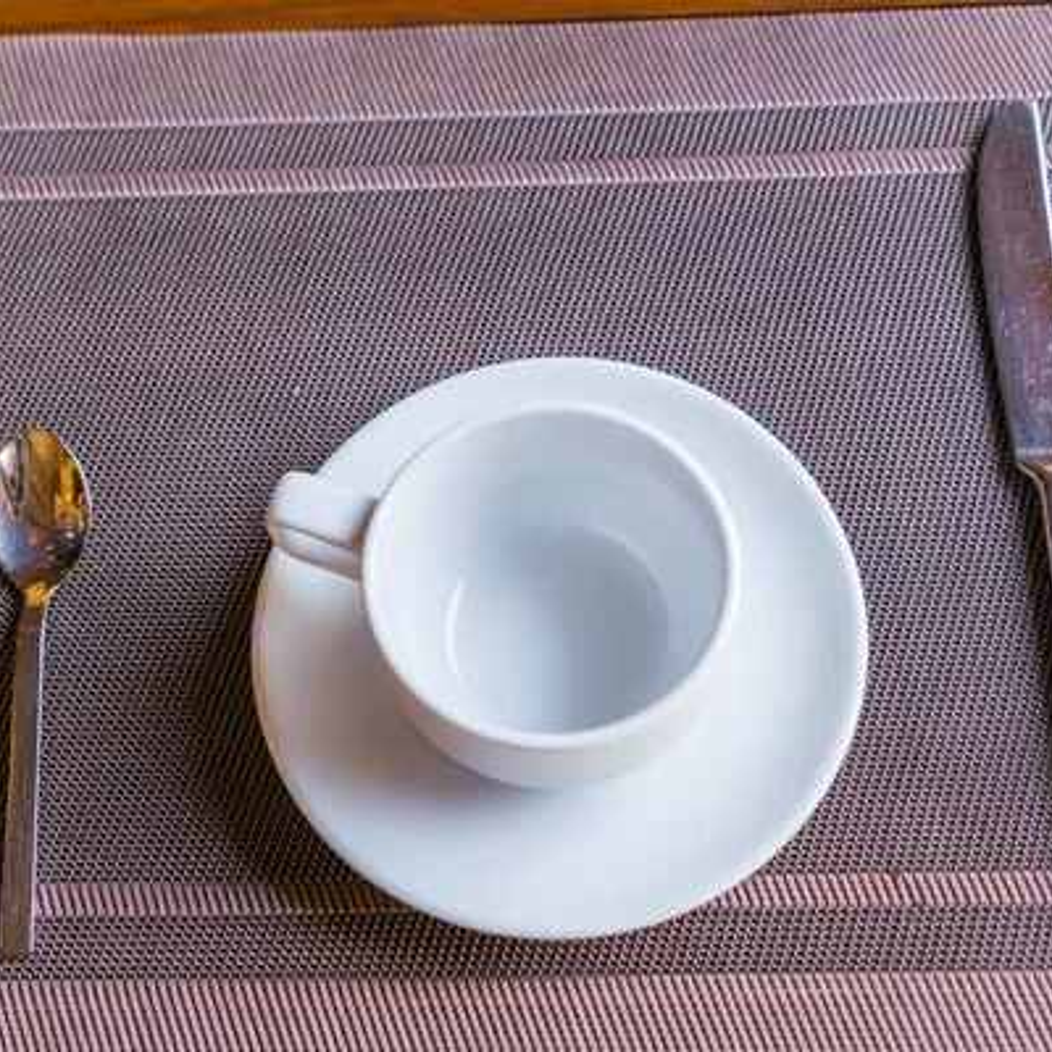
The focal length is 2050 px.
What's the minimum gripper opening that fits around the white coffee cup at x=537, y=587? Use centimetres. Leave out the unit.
8.5
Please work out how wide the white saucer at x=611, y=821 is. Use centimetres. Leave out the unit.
13.3
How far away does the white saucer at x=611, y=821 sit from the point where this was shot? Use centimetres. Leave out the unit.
44.5
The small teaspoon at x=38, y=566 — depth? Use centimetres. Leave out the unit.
50.2
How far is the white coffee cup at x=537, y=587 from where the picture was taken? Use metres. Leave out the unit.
0.476
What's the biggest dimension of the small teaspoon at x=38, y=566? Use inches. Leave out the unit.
5.1
